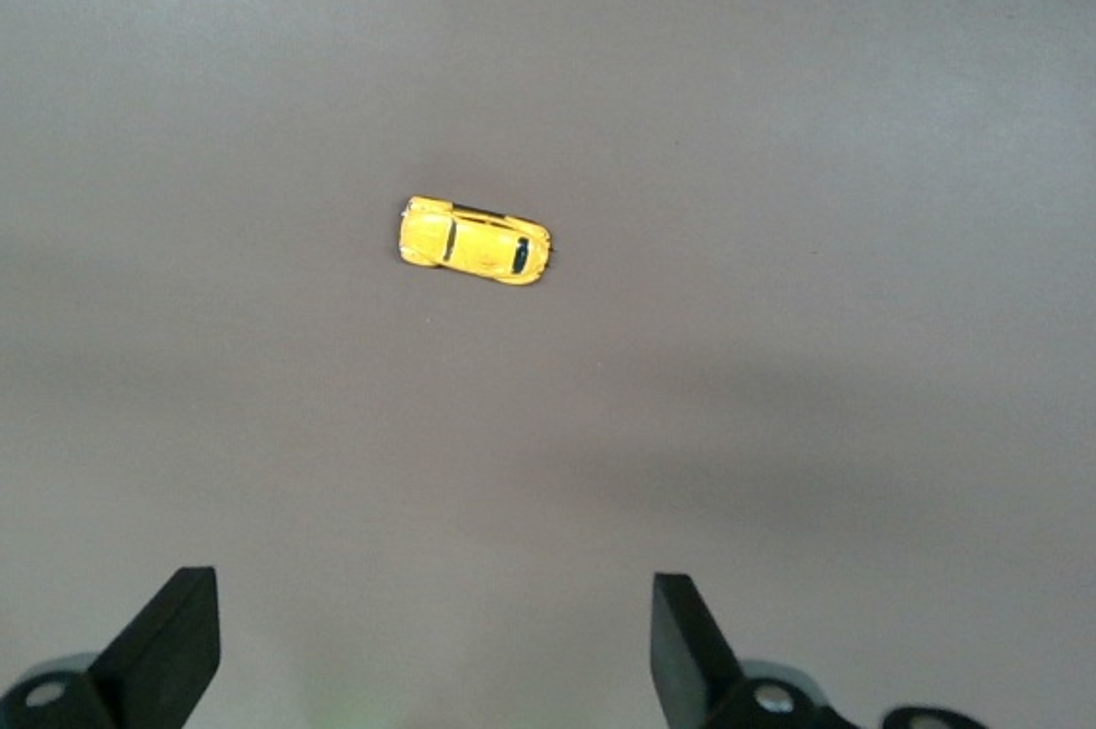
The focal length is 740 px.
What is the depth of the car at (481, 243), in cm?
51.8
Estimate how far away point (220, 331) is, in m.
0.56
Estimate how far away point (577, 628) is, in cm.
61.2
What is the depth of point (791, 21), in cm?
50.2
